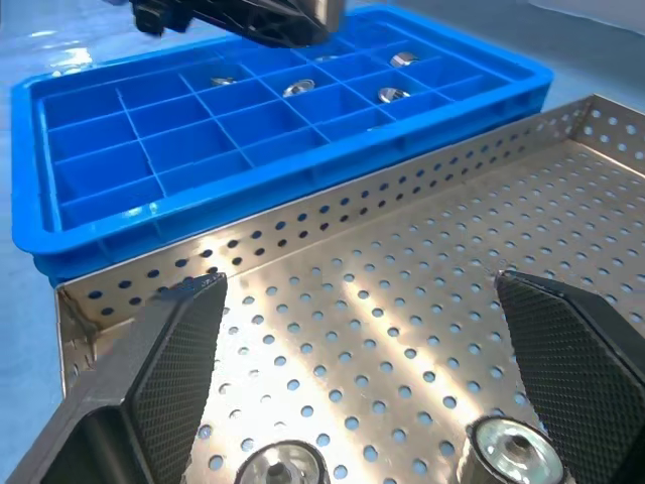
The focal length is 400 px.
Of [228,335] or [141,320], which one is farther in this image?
[228,335]

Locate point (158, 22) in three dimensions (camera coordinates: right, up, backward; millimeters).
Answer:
(-77, 110, -197)

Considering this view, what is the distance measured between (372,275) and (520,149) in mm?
188

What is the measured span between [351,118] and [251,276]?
15.7 centimetres

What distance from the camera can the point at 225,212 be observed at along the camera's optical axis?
0.776 ft

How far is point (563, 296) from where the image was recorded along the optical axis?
7.8 centimetres

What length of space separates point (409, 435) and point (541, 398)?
120 millimetres

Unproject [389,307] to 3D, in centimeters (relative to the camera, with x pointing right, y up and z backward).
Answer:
(4.6, -3.9, -23.9)

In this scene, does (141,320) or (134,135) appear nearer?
(141,320)

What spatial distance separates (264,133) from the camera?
33.9cm

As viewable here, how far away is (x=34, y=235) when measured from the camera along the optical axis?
203mm

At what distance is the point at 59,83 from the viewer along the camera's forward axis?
1.071ft

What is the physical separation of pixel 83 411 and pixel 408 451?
16.6 cm

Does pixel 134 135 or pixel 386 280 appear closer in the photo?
pixel 386 280

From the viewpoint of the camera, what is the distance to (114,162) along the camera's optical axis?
0.958 ft

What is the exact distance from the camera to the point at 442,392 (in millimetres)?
201

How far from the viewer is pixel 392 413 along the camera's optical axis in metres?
0.194
